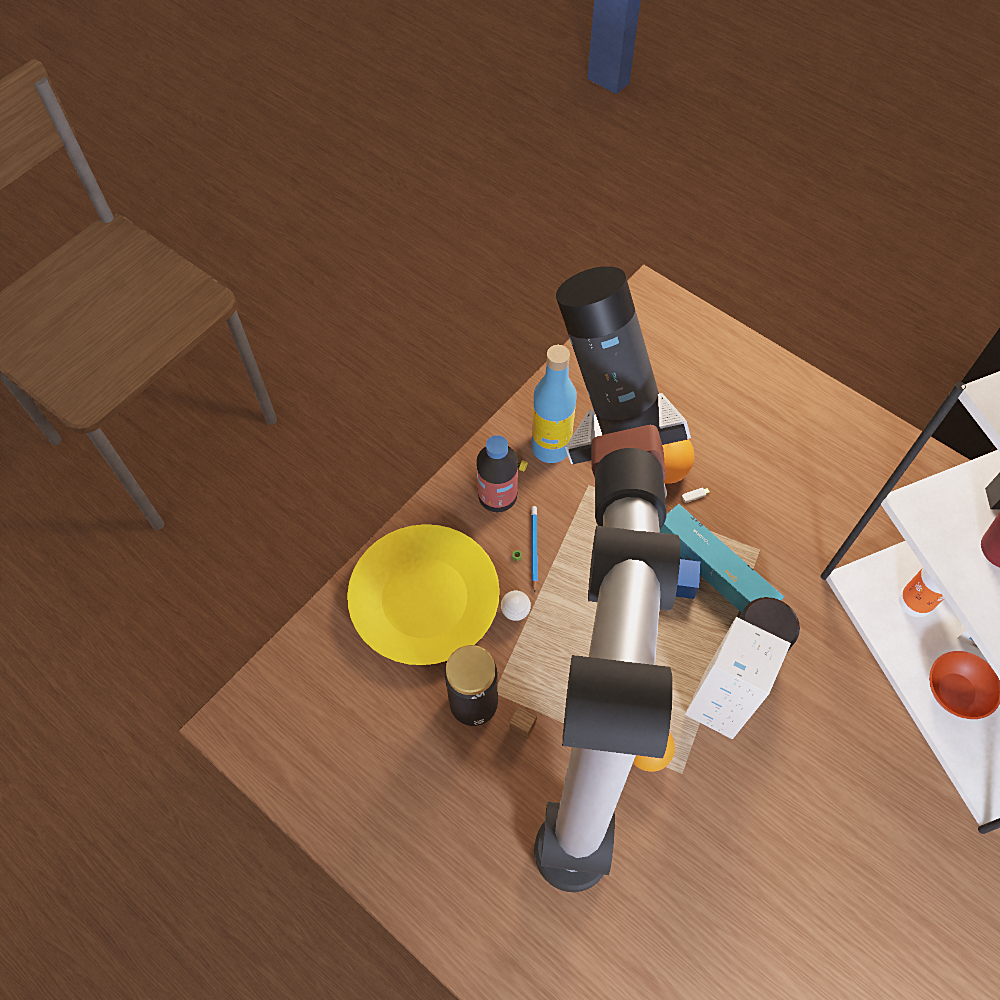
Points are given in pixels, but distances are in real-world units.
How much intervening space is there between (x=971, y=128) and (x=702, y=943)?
2.72m

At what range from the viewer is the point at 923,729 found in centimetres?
125.3

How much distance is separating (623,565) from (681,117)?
2483 mm

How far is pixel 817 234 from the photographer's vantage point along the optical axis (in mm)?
2740

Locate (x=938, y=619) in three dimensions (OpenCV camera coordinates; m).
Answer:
(0.599, 0.163, 1.321)

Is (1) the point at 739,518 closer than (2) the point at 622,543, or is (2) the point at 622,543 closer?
(2) the point at 622,543

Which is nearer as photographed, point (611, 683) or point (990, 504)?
point (611, 683)

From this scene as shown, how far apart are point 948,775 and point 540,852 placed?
53.4 cm

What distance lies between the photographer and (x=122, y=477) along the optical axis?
2.08 meters

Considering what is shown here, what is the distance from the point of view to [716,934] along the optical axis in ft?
3.77

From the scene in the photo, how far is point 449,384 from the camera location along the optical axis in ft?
8.20

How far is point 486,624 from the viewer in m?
1.31

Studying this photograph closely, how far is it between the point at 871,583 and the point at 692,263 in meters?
1.55

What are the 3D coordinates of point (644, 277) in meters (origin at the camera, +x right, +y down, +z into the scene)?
(0.244, -0.375, 1.629)

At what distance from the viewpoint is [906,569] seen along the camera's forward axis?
53.40 inches

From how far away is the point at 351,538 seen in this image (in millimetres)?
2290

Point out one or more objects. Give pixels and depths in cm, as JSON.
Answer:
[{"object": "bowl", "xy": [965, 685], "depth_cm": 127.2}, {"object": "bottle", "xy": [610, 349], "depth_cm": 101.9}]

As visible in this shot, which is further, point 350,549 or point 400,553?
point 350,549
